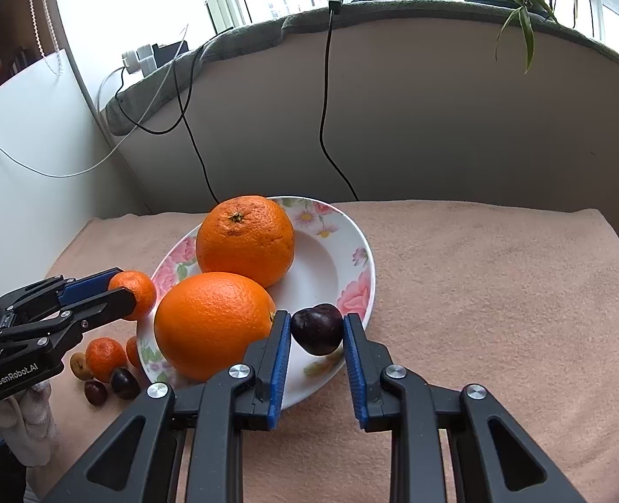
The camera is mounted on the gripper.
Which is farther out, the spot at (423, 288) or the dark plum at (318, 329)?
=> spot at (423, 288)
Find the depth of the spot at (126, 245). [centimeters]
=> 30.6
Determine whether the spot at (191, 83) is positioned at a distance of less than 14 cm from the camera. (yes/no)
=> no
Distance of the spot at (218, 195) from the lens in centimeters?
=> 46.3
Report the depth value at the spot at (437, 203). [centimeters]
=> 22.1
What's the depth to the spot at (232, 361) in centimeters?
=> 11.9
What depth would a depth sensor at the camera report for the spot at (172, 147) in centimeters?
=> 41.0
How much distance lies between the dark plum at (318, 329) and the spot at (218, 195), point to point in centimeters?
=> 41.4
